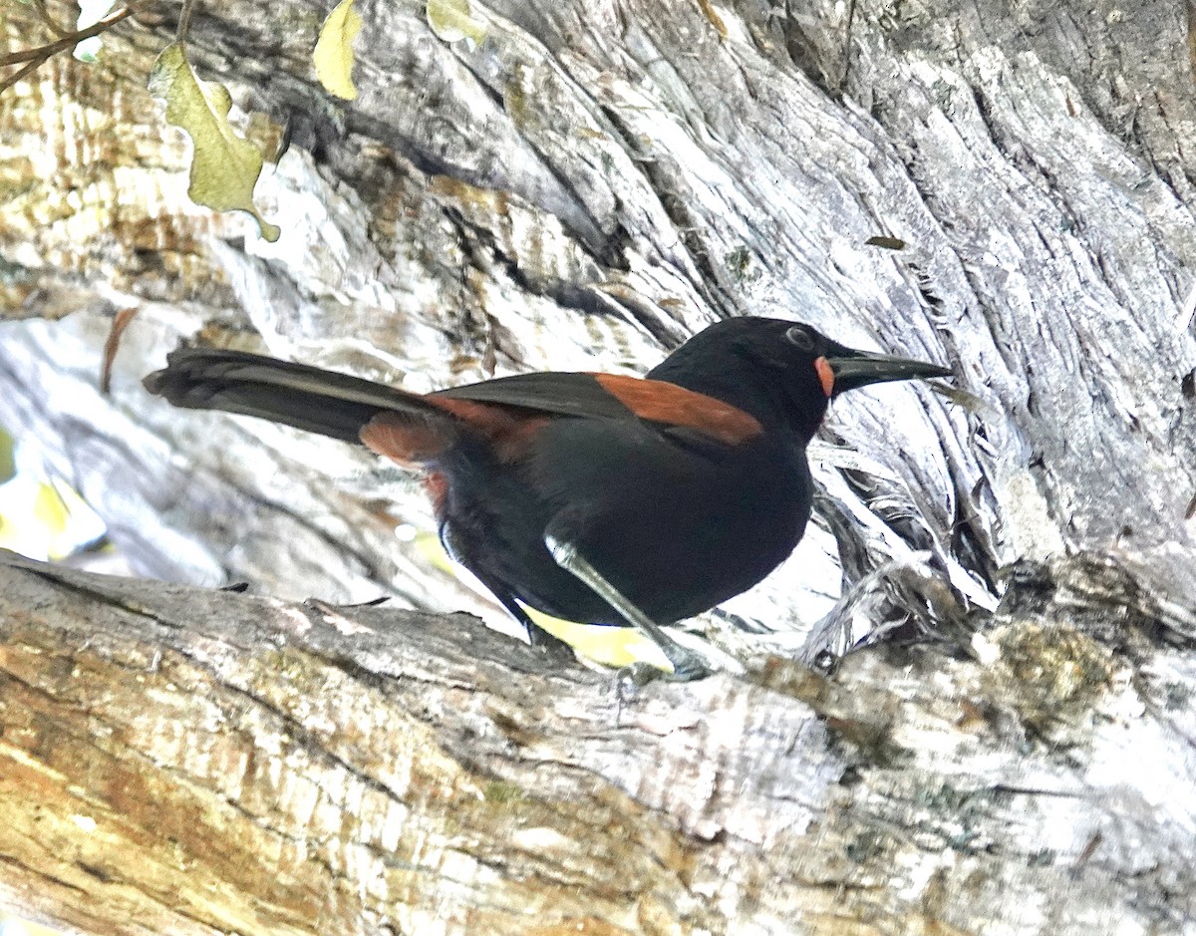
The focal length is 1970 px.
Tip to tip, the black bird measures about 245mm.
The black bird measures 73mm across.
